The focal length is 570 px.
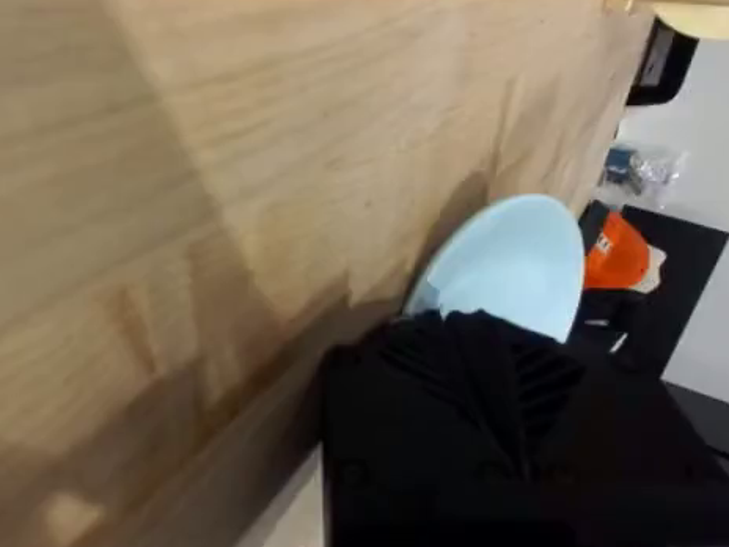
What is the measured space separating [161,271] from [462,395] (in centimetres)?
9.2

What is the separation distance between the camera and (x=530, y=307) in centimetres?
23.1

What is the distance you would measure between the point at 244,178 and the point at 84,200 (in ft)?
0.104

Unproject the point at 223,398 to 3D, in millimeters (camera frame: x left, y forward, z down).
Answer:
(28, 111, 25)

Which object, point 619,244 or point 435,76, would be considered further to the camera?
point 619,244

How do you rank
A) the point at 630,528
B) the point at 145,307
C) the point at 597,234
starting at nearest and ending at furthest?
the point at 145,307 → the point at 630,528 → the point at 597,234

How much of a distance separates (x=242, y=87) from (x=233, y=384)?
58mm

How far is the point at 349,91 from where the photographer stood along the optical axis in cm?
11.7

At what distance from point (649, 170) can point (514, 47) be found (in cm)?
241.9

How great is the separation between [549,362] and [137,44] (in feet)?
0.456

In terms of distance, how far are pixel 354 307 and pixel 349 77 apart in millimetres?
62

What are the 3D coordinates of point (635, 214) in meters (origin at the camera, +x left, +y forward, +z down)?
(-1.036, 2.318, -0.226)

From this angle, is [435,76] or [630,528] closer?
[630,528]

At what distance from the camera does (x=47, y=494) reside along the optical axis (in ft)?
0.247

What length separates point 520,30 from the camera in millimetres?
221

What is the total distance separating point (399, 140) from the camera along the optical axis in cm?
15.0

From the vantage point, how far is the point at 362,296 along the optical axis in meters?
0.159

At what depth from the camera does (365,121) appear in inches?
5.03

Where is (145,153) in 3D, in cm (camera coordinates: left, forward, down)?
(2.9, 7.2, -1.6)

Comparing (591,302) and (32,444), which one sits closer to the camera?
(32,444)

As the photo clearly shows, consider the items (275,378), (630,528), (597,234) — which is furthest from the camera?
(597,234)

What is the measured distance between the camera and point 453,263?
204 millimetres

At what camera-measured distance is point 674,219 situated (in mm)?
2268
